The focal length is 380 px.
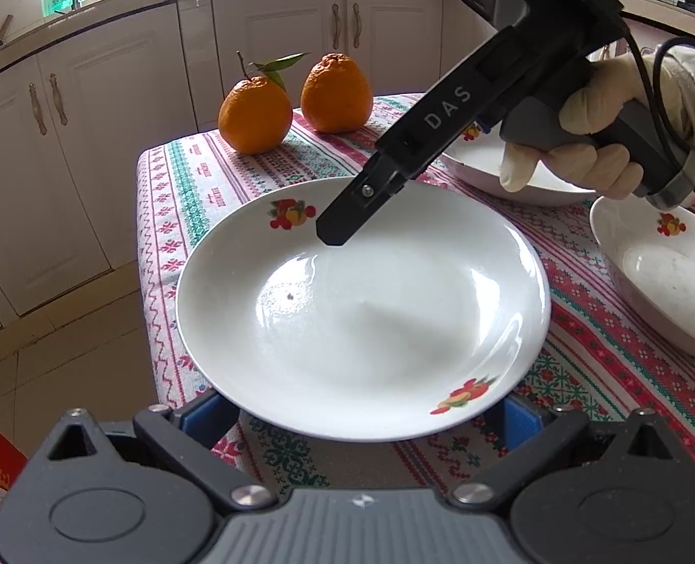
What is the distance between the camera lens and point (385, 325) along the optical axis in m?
0.18

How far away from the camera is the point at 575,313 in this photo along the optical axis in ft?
0.63

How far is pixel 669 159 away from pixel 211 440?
0.25 meters

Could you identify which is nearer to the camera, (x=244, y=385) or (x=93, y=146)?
(x=244, y=385)

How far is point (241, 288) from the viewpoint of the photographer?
0.646 ft

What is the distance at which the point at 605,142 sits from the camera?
0.16 m

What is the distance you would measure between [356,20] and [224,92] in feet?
1.46

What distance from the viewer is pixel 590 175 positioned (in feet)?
0.54

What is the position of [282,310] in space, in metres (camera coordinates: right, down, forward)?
(-0.033, 0.014, 0.191)

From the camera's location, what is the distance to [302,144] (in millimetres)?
390

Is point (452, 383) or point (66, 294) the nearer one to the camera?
point (452, 383)

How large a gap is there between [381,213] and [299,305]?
83mm

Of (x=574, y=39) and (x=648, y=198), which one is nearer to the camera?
(x=574, y=39)

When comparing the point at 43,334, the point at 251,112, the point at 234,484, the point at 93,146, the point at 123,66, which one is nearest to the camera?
the point at 234,484

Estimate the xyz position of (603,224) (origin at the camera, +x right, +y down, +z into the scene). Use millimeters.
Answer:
(178, -42, 219)

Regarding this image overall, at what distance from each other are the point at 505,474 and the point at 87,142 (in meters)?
1.06

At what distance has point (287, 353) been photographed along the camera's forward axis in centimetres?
17.0

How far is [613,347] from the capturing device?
0.17m

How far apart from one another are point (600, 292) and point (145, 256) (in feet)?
1.04

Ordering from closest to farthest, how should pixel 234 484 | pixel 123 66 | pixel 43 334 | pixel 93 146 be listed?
pixel 234 484 < pixel 123 66 < pixel 93 146 < pixel 43 334

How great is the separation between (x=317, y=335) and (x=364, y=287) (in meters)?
0.04

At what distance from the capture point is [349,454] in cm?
14.2

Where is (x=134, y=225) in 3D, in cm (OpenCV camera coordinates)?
(-61.7, -16.7, 96.8)
